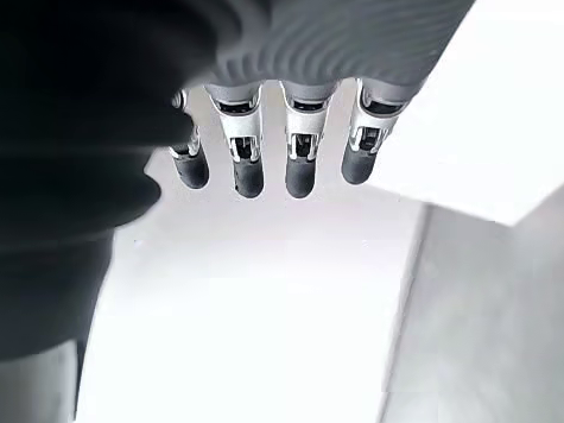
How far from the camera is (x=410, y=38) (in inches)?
3.39

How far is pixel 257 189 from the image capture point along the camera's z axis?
192mm

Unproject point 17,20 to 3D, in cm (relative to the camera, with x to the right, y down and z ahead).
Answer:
(-2.9, -2.1, 4.2)

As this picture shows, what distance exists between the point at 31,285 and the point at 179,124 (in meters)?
0.03

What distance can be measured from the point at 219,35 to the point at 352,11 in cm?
2.8

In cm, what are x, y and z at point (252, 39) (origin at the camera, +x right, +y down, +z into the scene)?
(-0.6, -3.2, 7.2)

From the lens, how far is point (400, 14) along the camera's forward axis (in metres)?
0.08

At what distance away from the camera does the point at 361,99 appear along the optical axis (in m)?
0.14

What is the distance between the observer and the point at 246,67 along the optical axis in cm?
8.5

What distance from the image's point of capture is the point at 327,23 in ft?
0.25

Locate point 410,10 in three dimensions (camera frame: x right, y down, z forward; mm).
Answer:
(25, -40, 79)

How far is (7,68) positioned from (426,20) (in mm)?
75

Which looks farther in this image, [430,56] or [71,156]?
[430,56]

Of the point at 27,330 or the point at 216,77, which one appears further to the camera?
the point at 216,77

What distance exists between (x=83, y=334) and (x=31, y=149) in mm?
35

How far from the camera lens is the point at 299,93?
0.419ft

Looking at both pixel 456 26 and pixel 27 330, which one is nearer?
pixel 27 330

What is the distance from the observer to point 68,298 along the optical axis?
55 millimetres

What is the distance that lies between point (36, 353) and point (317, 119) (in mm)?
129

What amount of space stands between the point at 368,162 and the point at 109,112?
145 millimetres

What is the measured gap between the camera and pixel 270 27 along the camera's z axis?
7.2 cm
